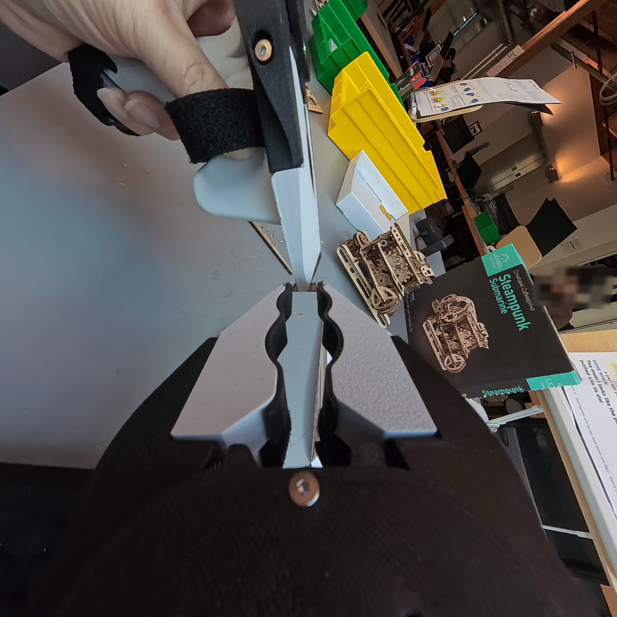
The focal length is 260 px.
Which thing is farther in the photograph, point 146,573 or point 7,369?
point 7,369

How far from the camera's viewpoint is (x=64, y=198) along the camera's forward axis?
160 mm

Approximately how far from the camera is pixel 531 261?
1779 mm

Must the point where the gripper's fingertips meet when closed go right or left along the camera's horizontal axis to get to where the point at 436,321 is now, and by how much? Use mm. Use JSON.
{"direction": "right", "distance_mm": 197}

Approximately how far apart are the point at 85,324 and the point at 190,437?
12.8 centimetres

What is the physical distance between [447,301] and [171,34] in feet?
1.342

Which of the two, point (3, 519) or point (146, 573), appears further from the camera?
point (3, 519)

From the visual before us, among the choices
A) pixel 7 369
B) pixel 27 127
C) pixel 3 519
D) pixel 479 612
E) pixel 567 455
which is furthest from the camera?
pixel 567 455

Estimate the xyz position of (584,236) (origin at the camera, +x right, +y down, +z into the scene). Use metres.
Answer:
(4.214, -1.098, 3.958)

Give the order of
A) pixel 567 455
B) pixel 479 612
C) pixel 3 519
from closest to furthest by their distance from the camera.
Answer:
1. pixel 479 612
2. pixel 3 519
3. pixel 567 455

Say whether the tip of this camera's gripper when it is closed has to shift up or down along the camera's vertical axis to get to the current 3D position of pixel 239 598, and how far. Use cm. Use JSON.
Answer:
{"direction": "down", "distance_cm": 5.6}

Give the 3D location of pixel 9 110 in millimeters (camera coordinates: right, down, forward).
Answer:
(-181, -120, 157)

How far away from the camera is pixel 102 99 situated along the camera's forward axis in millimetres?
124

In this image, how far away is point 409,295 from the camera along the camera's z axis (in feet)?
1.514

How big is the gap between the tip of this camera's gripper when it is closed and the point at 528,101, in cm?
122.1

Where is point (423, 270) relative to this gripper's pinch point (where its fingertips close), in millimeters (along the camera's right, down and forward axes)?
(147, -35, 174)

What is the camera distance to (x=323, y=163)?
44.1 cm

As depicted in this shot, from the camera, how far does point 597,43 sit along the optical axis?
4.367m

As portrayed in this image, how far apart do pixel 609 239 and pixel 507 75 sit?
9.426ft

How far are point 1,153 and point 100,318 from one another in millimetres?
108

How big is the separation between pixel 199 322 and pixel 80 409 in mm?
80

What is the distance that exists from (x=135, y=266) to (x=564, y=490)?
1.415 meters

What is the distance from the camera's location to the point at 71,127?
0.586 feet

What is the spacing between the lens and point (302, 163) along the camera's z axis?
0.352ft

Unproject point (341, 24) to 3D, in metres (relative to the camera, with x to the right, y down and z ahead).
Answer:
(0.085, -0.724, 0.661)

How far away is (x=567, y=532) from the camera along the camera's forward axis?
0.326 meters

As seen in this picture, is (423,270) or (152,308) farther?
(423,270)
